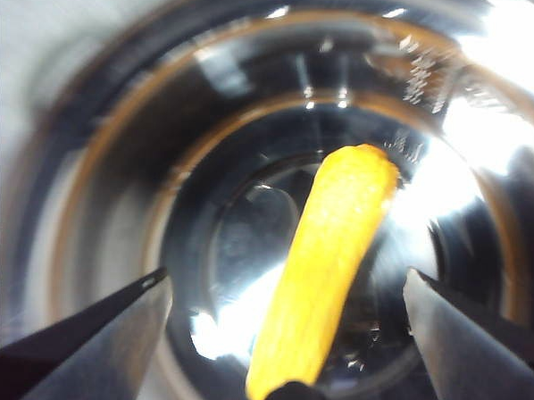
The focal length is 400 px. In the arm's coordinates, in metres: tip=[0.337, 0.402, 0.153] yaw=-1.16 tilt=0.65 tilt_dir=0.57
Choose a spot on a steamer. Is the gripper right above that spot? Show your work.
Steamer: at (104, 211)
Spot straight below the gripper: (298, 284)
Offset right in the picture ~ -0.088 m
Offset up in the picture ~ 0.032 m
Picture right, in the arm's axes = (cos(yaw), sin(yaw)) = (cos(-1.16), sin(-1.16)) = (0.399, -0.917)
Picture up, in the arm's axes = (-sin(yaw), cos(yaw)) = (0.917, 0.399)
Move = offset right * picture right + offset up * picture up = -0.088 * (0.399, -0.917) + 0.032 * (0.917, 0.399) = (-0.006, 0.093) m
New position = tip + move = (0.337, 0.402) + (-0.006, 0.093) = (0.331, 0.495) m
Length of the move = sqrt((-0.006)**2 + 0.093**2) = 0.093 m
Lined up (within 0.02 m)? 0.093 >= 0.02, so no
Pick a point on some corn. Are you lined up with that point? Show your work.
Corn: at (325, 268)
Spot straight below the gripper: (298, 284)
Offset right in the picture ~ 0.012 m
Offset up in the picture ~ 0.007 m
Picture right, in the arm's axes = (cos(yaw), sin(yaw)) = (cos(-1.16), sin(-1.16)) = (0.399, -0.917)
Picture up, in the arm's axes = (-sin(yaw), cos(yaw)) = (0.917, 0.399)
Move = offset right * picture right + offset up * picture up = 0.012 * (0.399, -0.917) + 0.007 * (0.917, 0.399) = (0.011, -0.008) m
New position = tip + move = (0.337, 0.402) + (0.011, -0.008) = (0.348, 0.394) m
Length of the move = sqrt(0.011**2 + (-0.008)**2) = 0.014 m
Lined up (within 0.02 m)? 0.014 < 0.02, so yes
